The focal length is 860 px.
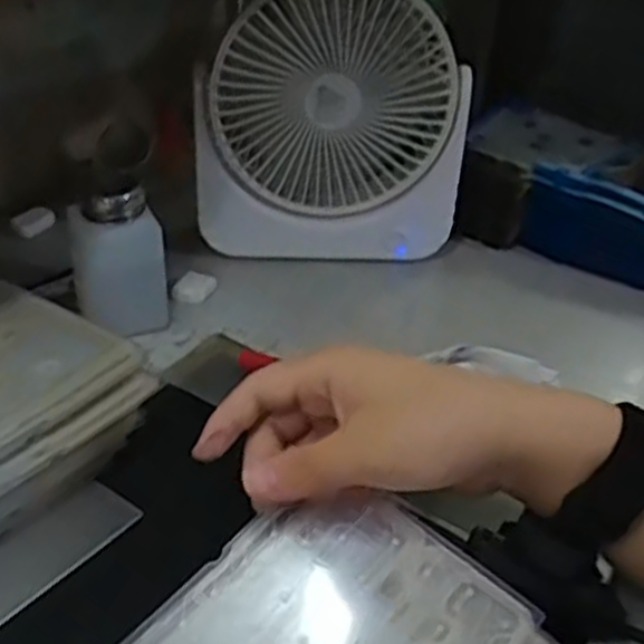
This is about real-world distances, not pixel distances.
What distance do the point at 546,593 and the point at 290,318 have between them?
279 mm

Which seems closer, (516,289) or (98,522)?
(98,522)

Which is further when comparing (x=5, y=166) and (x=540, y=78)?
(x=540, y=78)

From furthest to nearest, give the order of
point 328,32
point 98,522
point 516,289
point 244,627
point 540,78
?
point 540,78 > point 516,289 > point 328,32 > point 98,522 > point 244,627

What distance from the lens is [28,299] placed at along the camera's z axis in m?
0.492

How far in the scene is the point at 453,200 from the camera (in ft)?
2.183

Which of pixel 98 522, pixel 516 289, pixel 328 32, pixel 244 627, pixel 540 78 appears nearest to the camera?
pixel 244 627

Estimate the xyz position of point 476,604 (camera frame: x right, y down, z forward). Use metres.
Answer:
(0.065, 0.120, 0.360)

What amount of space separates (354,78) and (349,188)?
0.266 ft

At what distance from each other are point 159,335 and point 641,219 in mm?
368

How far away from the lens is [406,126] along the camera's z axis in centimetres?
63.1

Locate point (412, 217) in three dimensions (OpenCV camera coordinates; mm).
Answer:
(68, -78, 664)

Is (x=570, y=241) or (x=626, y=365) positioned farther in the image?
(x=570, y=241)

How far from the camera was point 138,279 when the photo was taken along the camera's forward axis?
0.566 meters

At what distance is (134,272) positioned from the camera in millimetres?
563

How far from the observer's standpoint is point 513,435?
0.371 m

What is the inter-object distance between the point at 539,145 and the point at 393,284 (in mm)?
196

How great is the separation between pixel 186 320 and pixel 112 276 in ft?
0.219

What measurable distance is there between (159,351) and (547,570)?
295mm

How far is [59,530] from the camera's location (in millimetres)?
431

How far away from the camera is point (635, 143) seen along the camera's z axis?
747 millimetres

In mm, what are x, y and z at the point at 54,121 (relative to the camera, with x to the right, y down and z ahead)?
(-233, -174, 747)

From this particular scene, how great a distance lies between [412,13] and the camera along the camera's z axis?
23.26 inches
